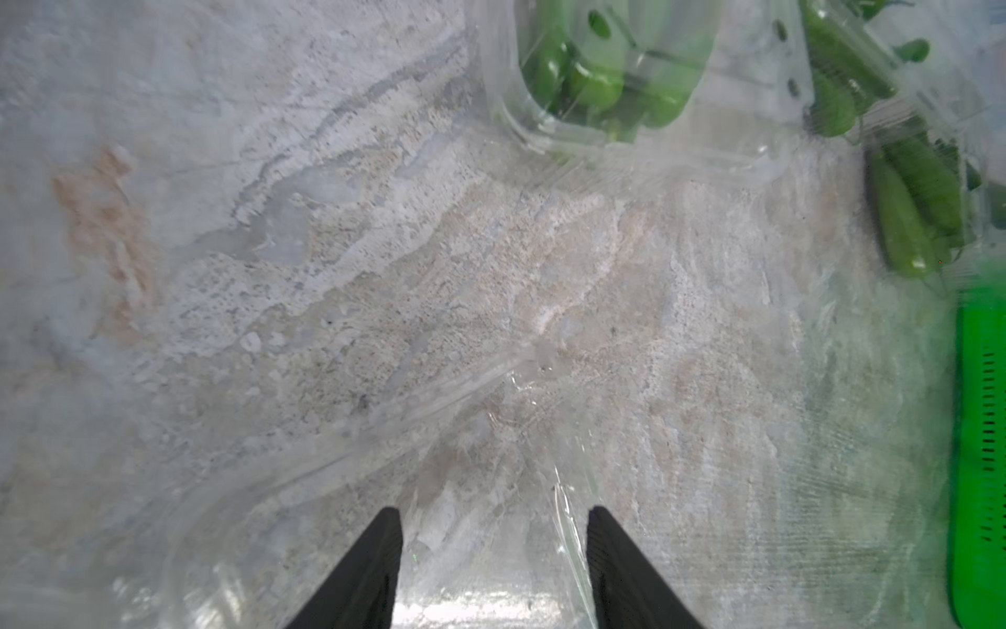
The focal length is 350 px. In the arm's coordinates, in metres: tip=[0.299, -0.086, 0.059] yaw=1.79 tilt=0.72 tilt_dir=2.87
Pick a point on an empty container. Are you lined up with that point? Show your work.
Empty container: at (337, 463)
Spot straight below the gripper: (450, 477)
Offset right in the picture ≈ -0.041 m
Offset up in the picture ≈ 0.009 m
Picture right, in the arm's axes = (cos(yaw), sin(yaw)) = (cos(1.79), sin(1.79)) = (-0.217, 0.976)
Picture up, in the arm's axes = (-sin(yaw), cos(yaw)) = (-0.976, -0.217)
Move = offset right × picture right + offset up × picture up = -0.041 × (-0.217, 0.976) + 0.009 × (-0.976, -0.217) = (0.000, -0.042) m
New position = tip + move = (0.299, -0.086) + (0.000, -0.042) = (0.299, -0.128) m
Distance to move = √(0.000² + (-0.042)²) = 0.042 m
Lined up (within 0.02 m)? 0.042 ≥ 0.02, so no
